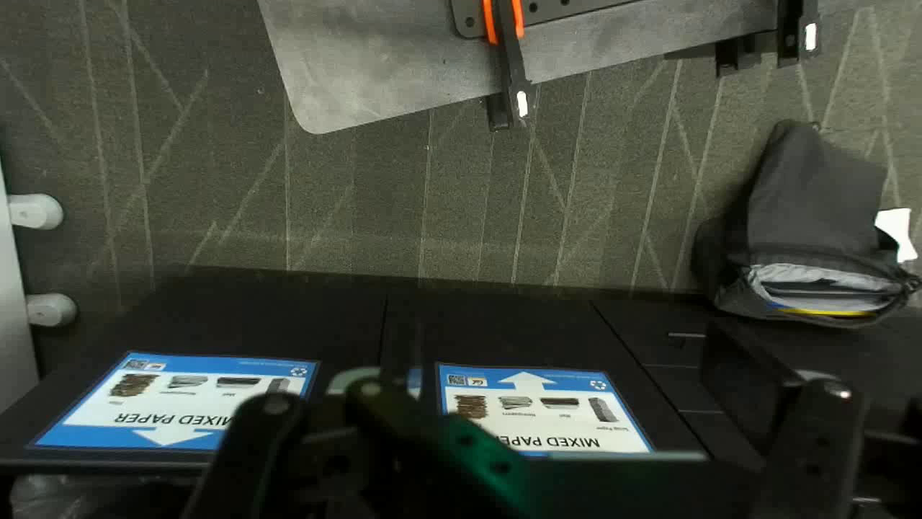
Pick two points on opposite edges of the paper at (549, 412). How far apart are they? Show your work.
True size ≈ 27.7 cm
Edges: (442, 407), (631, 416)
Apparent size = √((631 - 442)² + (416 - 407)²) = 189 px
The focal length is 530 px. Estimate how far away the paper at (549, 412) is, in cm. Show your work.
Distance from the camera = focal length × true size / apparent size = 530 × 27.7 / 189 = 77.7 cm
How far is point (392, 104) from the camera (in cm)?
44.5
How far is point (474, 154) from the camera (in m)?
1.19
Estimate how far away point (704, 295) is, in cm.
131.6
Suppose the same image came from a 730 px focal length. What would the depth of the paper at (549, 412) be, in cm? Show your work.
Distance from the camera = focal length × true size / apparent size = 730 × 27.7 / 189 = 107.0 cm
